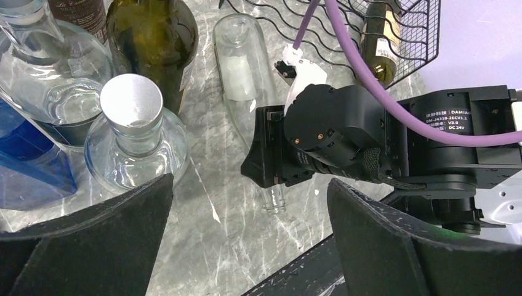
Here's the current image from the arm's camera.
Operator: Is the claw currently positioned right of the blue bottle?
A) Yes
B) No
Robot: A
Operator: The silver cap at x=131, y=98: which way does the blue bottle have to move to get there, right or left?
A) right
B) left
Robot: A
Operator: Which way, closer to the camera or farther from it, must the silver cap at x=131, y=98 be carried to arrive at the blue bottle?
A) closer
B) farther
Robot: B
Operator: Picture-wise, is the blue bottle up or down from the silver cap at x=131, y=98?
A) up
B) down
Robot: B
